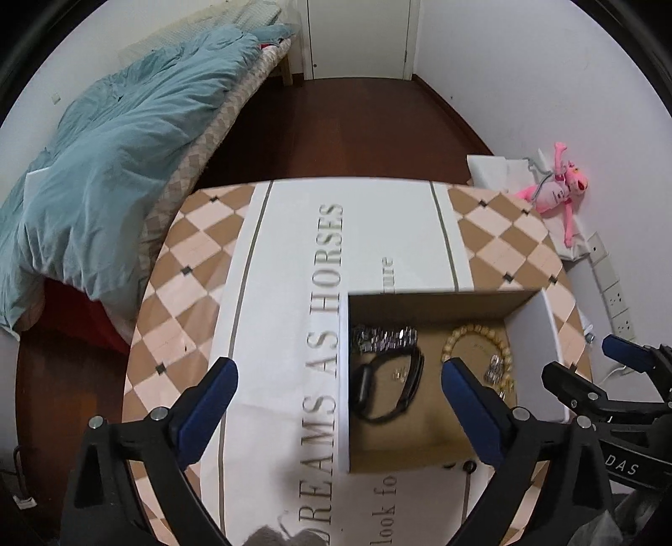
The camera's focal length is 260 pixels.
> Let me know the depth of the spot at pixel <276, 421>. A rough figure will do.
It's 0.20 metres away.
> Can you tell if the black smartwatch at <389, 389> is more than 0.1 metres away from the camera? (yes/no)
yes
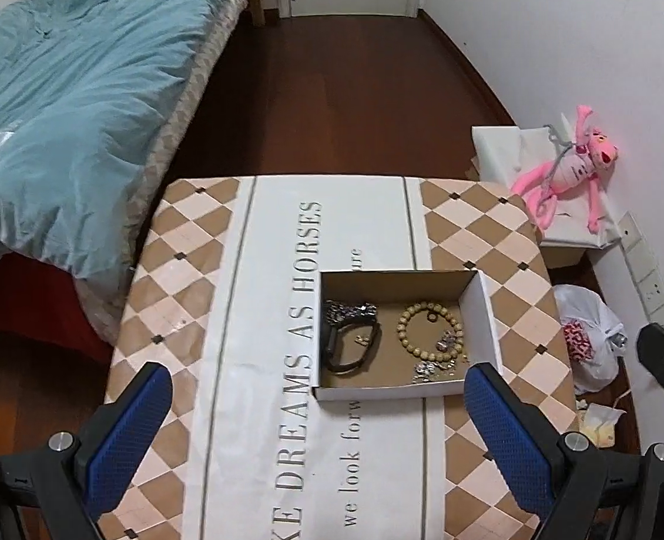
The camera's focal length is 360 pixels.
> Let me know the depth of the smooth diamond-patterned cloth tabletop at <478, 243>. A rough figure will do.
It's 0.47 metres away.
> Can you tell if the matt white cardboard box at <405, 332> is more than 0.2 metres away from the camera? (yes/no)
yes
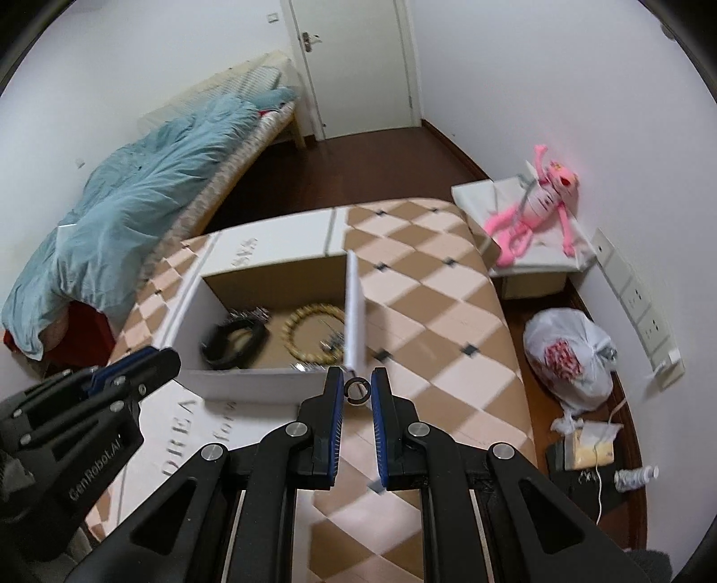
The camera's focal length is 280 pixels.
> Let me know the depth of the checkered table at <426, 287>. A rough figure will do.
It's 0.30 metres away.
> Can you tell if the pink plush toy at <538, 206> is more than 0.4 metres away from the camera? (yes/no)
yes
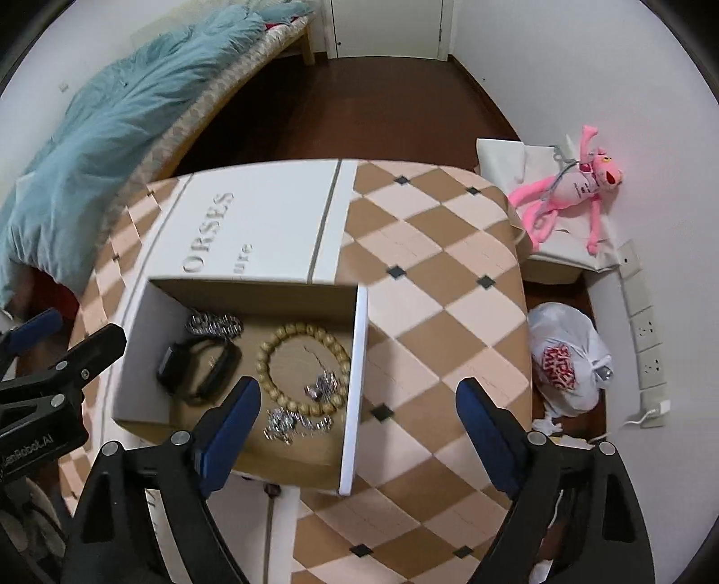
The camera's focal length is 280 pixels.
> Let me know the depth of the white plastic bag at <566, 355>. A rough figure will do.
It's 0.46 metres away.
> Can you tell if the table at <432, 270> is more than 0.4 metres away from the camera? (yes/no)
no
